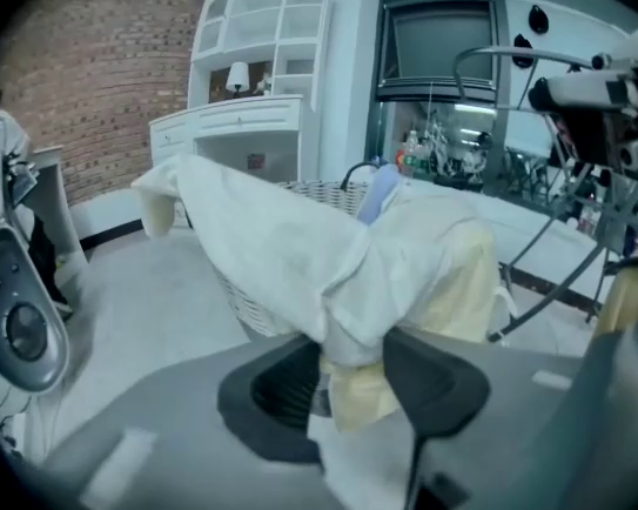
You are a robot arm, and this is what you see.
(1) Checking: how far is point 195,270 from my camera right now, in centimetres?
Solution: 77.1 centimetres
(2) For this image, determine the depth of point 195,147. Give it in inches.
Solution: 31.0 inches
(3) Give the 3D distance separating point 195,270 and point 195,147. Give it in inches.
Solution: 25.5 inches
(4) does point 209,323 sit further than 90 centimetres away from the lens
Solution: No
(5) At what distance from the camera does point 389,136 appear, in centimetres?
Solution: 125.3 centimetres
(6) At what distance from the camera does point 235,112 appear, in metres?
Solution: 0.677 metres
